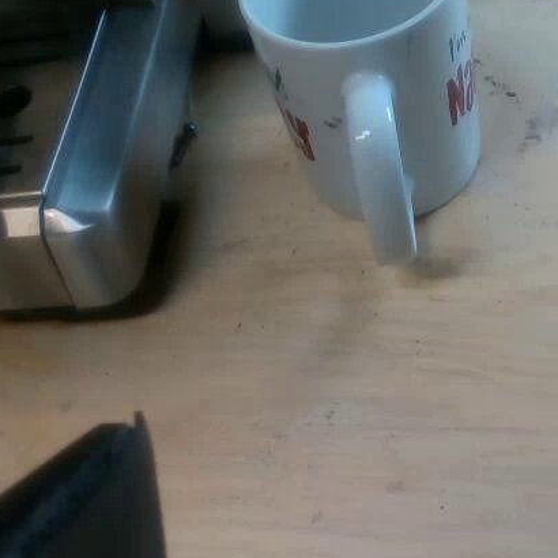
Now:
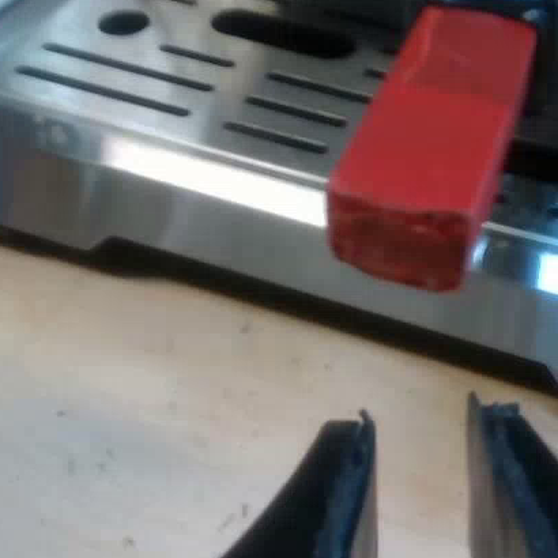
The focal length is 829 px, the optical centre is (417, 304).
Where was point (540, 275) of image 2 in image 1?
out of view
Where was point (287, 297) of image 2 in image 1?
out of view
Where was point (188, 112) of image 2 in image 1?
out of view
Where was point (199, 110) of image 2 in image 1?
out of view
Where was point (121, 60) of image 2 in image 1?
out of view
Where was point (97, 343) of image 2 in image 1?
out of view
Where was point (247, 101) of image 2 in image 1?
out of view
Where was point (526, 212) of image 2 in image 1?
out of view
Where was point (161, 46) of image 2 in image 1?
out of view
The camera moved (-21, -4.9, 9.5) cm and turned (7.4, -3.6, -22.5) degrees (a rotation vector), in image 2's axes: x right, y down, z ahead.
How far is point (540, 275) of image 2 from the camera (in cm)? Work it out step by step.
Same point in image 1: out of view, so can't triangulate
Estimated depth ≈ 24.2 cm
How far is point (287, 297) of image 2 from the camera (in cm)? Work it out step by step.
Same point in image 1: out of view, so can't triangulate
Estimated depth ≈ 30.0 cm
